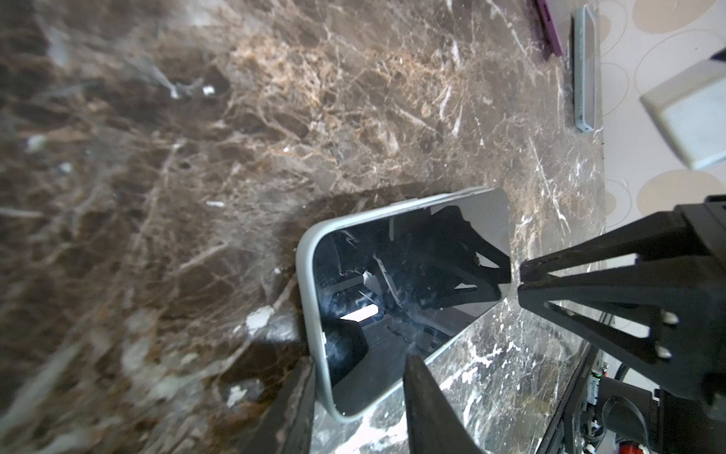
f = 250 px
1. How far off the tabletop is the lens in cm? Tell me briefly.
The lens's height over the tabletop is 9.0 centimeters.
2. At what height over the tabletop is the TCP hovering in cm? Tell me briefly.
The fingertips are 1.6 centimeters off the tabletop.
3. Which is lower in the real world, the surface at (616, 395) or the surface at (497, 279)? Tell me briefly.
Of the surface at (616, 395) and the surface at (497, 279), the surface at (497, 279) is lower.
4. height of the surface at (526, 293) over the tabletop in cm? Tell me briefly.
Relative to the tabletop, the height of the surface at (526, 293) is 2.9 centimeters.
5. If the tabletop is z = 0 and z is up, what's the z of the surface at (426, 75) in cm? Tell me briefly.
Measured up from the tabletop, the surface at (426, 75) is at 0.0 centimeters.
